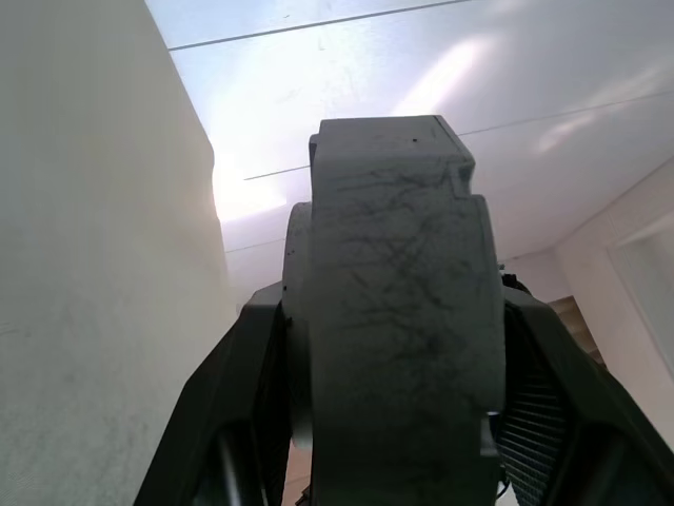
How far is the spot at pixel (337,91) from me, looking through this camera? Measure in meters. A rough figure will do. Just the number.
0.87
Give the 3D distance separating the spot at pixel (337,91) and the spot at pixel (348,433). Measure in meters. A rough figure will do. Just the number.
0.89
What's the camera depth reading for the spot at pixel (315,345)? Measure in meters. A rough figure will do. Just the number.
0.07
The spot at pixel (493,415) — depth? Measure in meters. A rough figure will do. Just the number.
0.07
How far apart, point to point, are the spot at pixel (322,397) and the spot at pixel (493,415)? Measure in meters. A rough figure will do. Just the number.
0.03
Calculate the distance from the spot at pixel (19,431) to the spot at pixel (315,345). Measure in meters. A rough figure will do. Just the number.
0.18
